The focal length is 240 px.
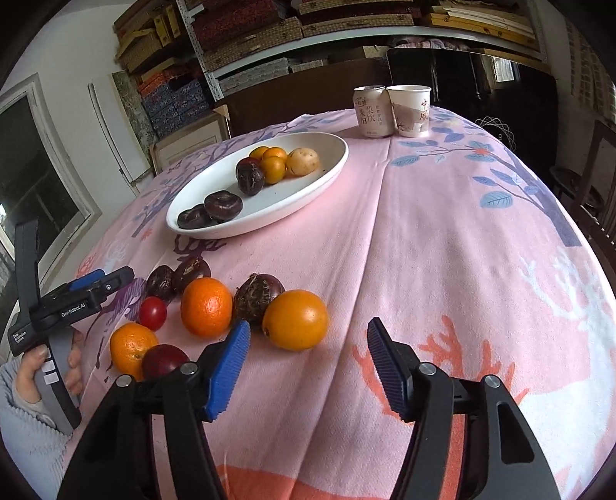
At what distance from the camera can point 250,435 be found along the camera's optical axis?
10.9 cm

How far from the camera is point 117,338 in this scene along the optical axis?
5.19 inches

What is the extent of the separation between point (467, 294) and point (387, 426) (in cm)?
9.5

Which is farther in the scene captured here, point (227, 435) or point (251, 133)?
point (251, 133)

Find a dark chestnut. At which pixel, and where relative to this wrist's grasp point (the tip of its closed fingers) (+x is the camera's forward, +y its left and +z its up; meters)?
[257,296], offset (0.027, 0.036, 0.013)

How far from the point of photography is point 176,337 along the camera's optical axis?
176 mm

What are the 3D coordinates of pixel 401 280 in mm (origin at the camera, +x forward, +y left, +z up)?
(155, -63, -12)

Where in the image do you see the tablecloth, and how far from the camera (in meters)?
(443,231), 0.169 meters

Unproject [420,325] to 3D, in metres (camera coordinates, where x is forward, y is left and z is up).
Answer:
(0.129, -0.067, -0.038)

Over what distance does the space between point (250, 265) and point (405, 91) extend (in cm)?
32.3

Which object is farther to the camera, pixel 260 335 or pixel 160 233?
pixel 160 233

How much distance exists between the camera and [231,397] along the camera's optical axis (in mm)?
129

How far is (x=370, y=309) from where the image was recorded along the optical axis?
0.15m

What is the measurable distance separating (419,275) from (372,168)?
0.18 m

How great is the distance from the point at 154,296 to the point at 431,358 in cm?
22.8

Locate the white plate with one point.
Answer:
(331,169)

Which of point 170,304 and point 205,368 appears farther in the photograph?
point 170,304

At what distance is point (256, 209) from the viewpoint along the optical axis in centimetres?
26.1

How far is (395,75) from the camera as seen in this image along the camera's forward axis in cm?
73.8

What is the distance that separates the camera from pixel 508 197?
0.17 m

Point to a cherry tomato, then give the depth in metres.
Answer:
(153, 312), 0.176 metres
